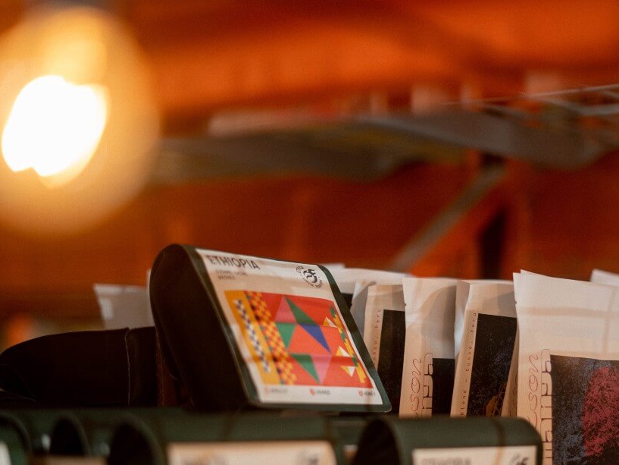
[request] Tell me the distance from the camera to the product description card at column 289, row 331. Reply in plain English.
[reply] Around 104.8cm.
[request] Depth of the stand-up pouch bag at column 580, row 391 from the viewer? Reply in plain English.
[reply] Close to 113.9cm.
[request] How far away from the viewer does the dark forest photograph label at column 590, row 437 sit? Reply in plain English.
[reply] Around 113.5cm.
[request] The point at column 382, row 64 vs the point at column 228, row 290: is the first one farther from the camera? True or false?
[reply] True
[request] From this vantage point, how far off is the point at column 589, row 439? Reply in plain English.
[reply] 113.3cm or so.
